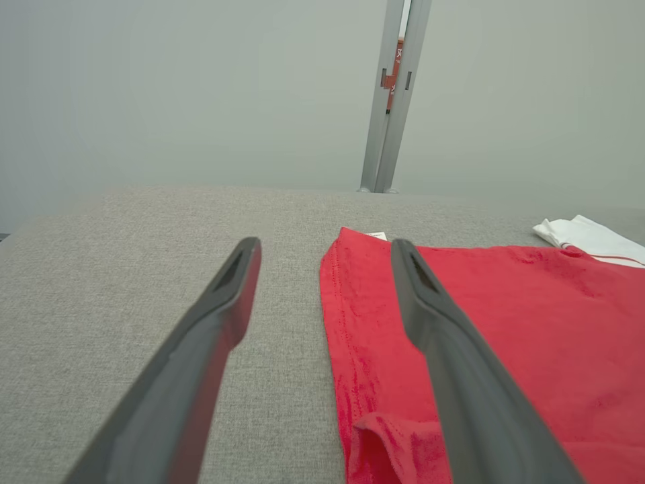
1. Based on this photo, what's the distance between pixel (207, 272) and pixel (99, 210) in centimeters? Tell me briefly.
Just about 19.3 centimeters.
2. Roughly how far is pixel (340, 44) from pixel (363, 202) in the actual scene in centimeters? Answer in a sentence.
My estimate is 37.7 centimeters.
3. Range to pixel (340, 44) in centimeters? Tell me briefly.
61.1 centimeters, roughly.
4. So how far away from us is pixel (207, 272) in this picture in centimeters? Answer in a sentence.
That's 28.6 centimeters.
5. Say which is nearer to the lens: pixel (133, 356) or pixel (469, 294). Answer in a sentence.
Pretty sure it's pixel (133, 356).
6. How far back from the lens is pixel (121, 464) in centimeters? Answer in a sentence.
I'd say 5.0 centimeters.
7. Along the viewing direction, how far away is pixel (99, 210) in centimeters? Tell me briefly.
Estimated at 37.2 centimeters.
8. Depth to pixel (363, 202), please. (Unit: centimeters) Answer in a sentence.
The camera is 42.7 centimeters from pixel (363, 202).
